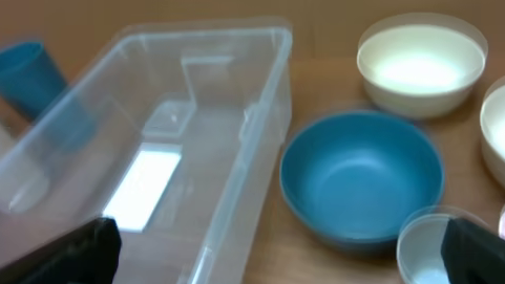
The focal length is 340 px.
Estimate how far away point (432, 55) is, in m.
0.522
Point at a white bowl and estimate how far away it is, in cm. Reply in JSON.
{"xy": [422, 49], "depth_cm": 52.8}
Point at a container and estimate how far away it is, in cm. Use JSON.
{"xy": [182, 92], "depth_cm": 57.8}
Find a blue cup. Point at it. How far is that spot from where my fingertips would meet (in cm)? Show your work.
Where the fingertips would meet: pixel (275, 236), depth ≈ 9.5 cm
Blue cup: pixel (19, 70), depth ≈ 45.6 cm
Ahead = object depth - fingertip depth = 45.6 - 9.5 = 36.1 cm
Right of the fingertips ≈ -34.7 cm
Down from the fingertips ≈ -9.0 cm
Straight-line distance = sqrt(ahead^2 + right^2 + down^2) = sqrt(36.1^2 + (-34.7)^2 + (-9.0)^2) = 50.9 cm
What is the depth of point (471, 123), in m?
0.455
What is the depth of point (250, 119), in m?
0.531
